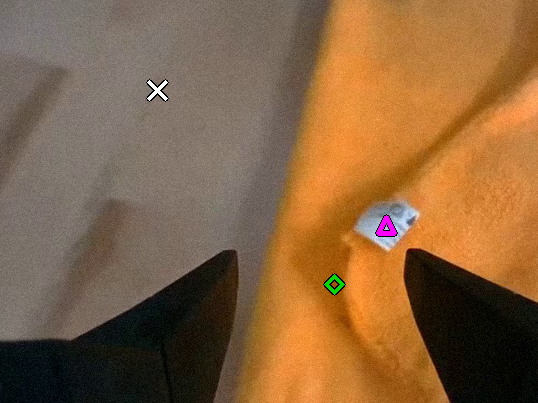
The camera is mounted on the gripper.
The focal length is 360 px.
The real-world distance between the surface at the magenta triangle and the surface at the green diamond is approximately 3.2 centimetres.
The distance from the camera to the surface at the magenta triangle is 14.1 centimetres.
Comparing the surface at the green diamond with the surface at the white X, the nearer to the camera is the surface at the green diamond.
